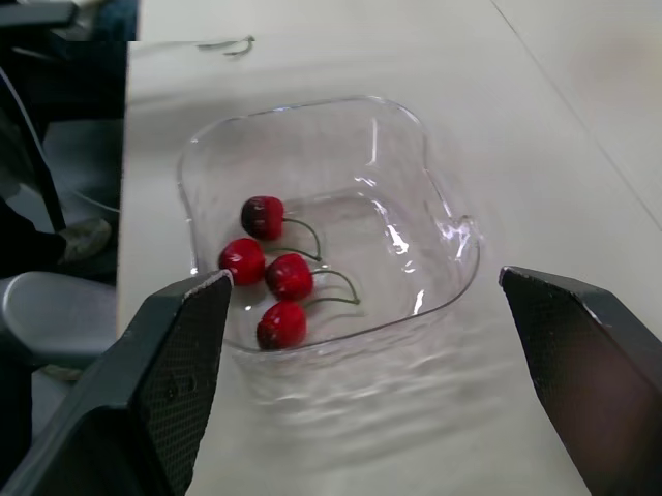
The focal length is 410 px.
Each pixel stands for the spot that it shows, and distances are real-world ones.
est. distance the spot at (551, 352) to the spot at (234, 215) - 25.9 cm
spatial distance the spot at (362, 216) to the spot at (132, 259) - 17.1 cm
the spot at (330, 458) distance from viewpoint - 22.4 cm
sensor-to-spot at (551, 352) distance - 8.0 cm
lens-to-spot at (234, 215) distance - 30.6 cm
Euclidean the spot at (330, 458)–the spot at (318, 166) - 21.0 cm
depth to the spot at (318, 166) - 32.8 cm
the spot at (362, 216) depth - 30.5 cm
